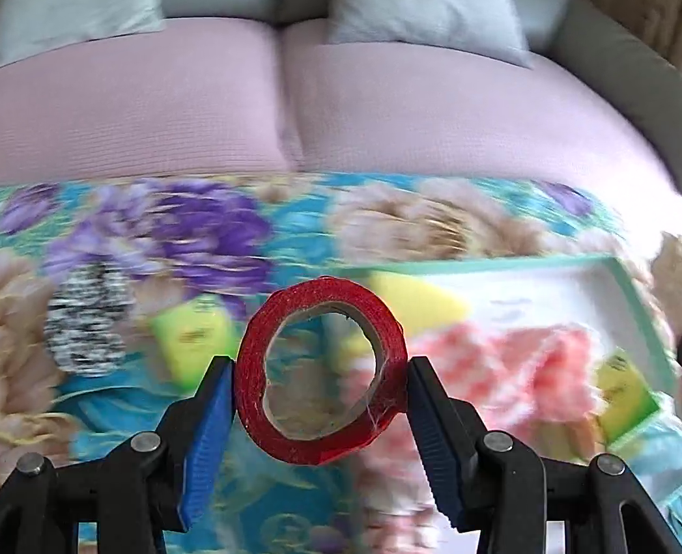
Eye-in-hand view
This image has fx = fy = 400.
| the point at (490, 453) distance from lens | 7 centimeters |
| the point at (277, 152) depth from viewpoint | 45 centimeters |
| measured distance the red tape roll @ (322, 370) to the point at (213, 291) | 10 centimeters |
